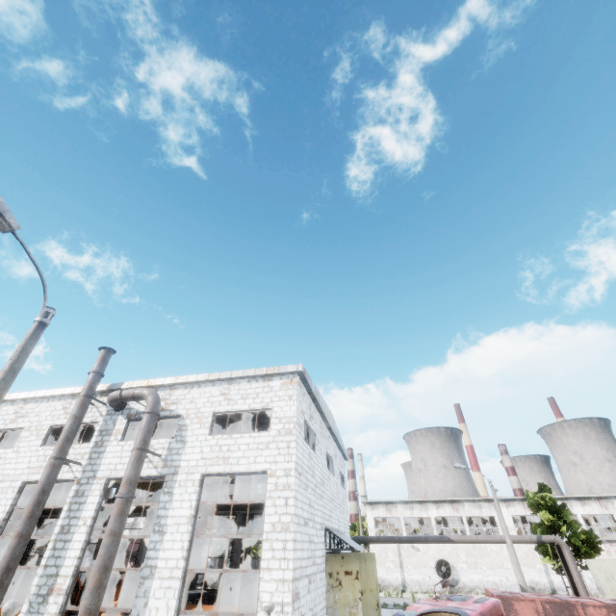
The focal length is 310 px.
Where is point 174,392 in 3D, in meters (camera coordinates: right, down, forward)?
(-6.67, 4.21, 15.41)

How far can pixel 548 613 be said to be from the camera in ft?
34.2

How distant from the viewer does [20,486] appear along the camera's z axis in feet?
46.5

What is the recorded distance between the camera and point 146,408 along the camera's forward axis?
540 inches

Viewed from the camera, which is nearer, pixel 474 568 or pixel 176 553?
pixel 176 553

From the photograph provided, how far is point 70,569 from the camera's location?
1163 centimetres

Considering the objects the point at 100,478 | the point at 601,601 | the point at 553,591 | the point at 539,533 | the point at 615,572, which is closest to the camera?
the point at 601,601

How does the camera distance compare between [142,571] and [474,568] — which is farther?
[474,568]

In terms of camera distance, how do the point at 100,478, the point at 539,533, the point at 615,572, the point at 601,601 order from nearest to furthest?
the point at 601,601 < the point at 100,478 < the point at 615,572 < the point at 539,533

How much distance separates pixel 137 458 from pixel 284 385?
6593 mm

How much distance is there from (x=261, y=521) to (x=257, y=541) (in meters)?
2.57

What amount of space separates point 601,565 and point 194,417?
27.9m

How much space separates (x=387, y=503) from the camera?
4462 centimetres

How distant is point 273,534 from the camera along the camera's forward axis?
1092 centimetres

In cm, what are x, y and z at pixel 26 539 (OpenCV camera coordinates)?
(-1068, 878, 1168)

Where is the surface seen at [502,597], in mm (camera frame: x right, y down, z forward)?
(7144, 10601, 11289)

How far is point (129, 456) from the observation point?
45.5ft

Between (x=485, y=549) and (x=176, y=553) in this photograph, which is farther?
(x=485, y=549)

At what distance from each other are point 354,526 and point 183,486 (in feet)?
220

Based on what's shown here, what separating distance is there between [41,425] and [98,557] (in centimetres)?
884

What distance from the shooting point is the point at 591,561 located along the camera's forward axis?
20516mm

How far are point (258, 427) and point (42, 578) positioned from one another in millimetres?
11753

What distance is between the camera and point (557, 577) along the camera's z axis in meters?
36.7
